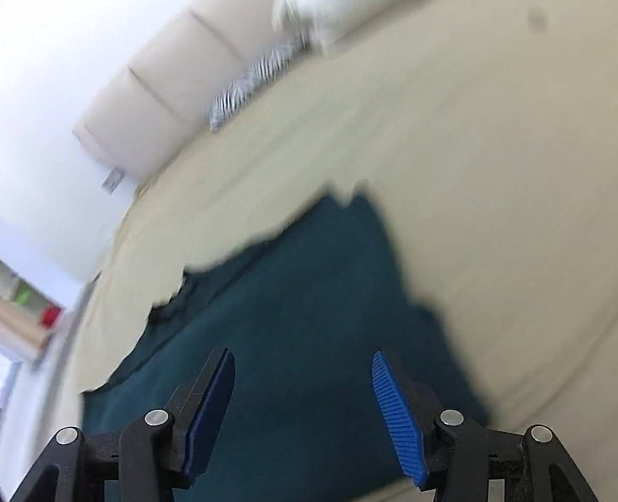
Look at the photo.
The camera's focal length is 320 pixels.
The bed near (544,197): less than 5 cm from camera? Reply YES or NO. NO.
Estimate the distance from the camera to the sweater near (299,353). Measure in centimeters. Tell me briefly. 16.4 cm.
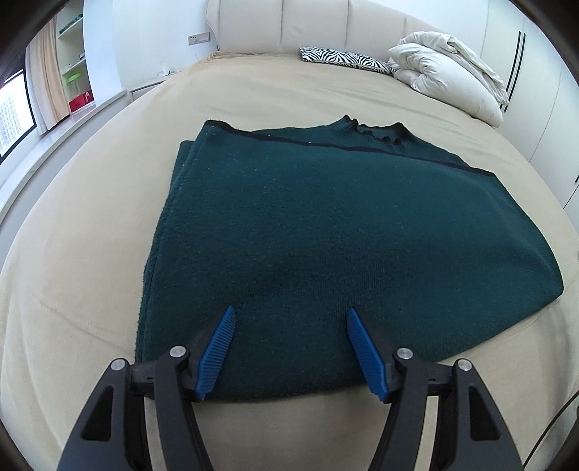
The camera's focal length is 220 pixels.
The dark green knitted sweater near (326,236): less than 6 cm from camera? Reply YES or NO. NO.
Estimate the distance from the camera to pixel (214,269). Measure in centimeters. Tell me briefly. 11.7 cm.
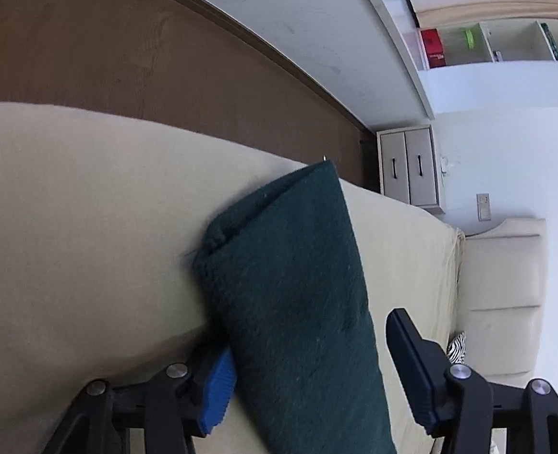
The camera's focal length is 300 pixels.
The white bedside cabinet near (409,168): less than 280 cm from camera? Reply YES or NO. YES.
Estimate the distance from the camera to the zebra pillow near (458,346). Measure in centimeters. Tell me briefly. 111.4 cm.
